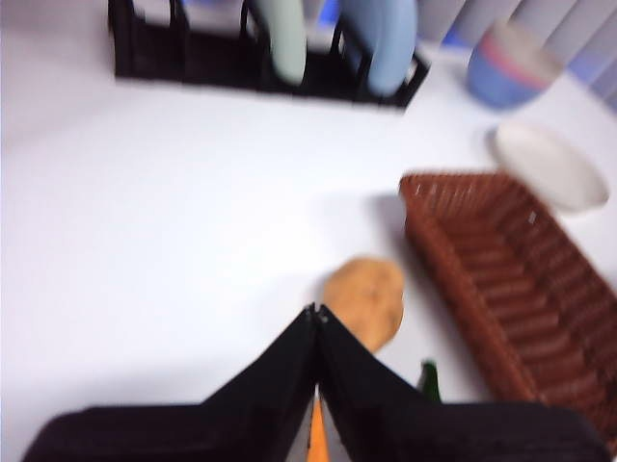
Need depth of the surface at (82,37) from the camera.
about 50.2 centimetres
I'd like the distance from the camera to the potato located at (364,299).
about 33.4 centimetres
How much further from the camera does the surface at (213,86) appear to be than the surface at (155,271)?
about 17.0 centimetres
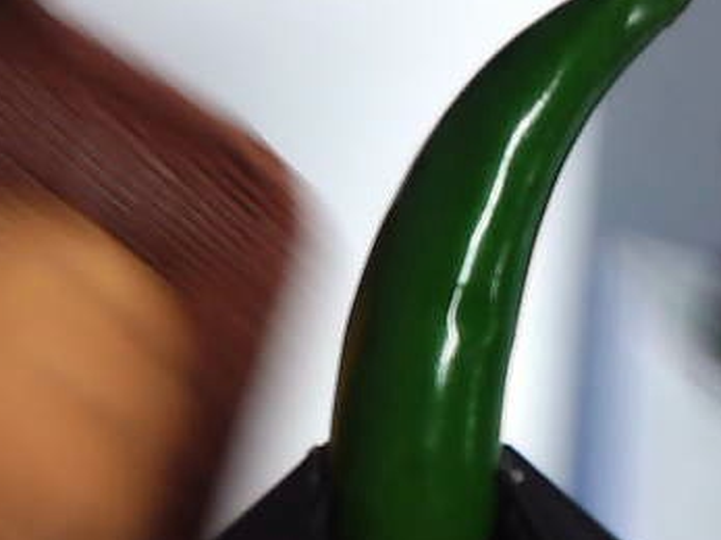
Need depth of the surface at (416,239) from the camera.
about 11.1 centimetres
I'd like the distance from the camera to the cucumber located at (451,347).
about 10.7 centimetres
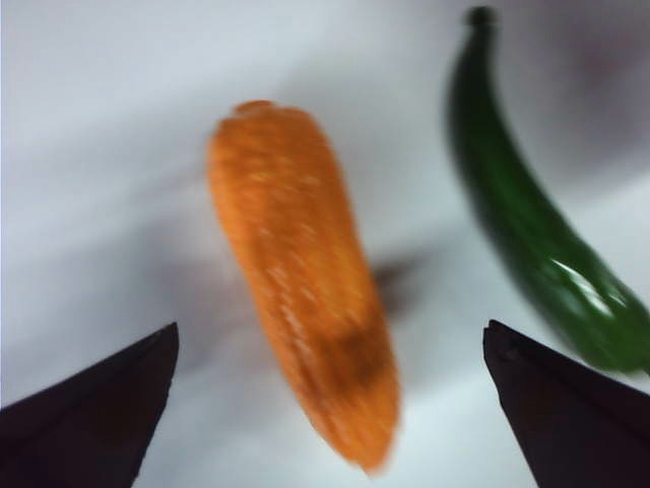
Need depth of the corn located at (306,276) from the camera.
about 14.5 centimetres
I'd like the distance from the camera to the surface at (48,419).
about 7.1 centimetres
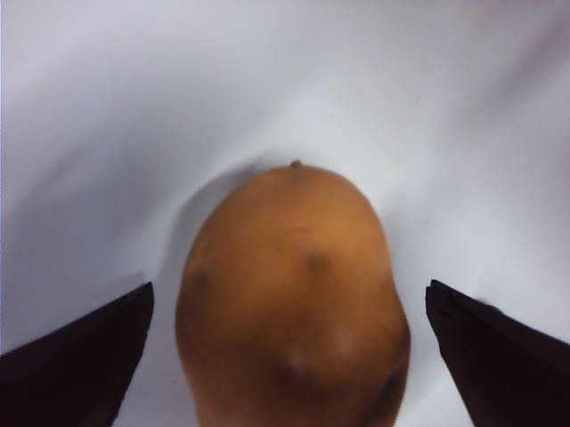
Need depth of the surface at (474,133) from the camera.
about 17.1 centimetres
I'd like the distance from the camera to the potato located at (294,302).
about 10.0 centimetres
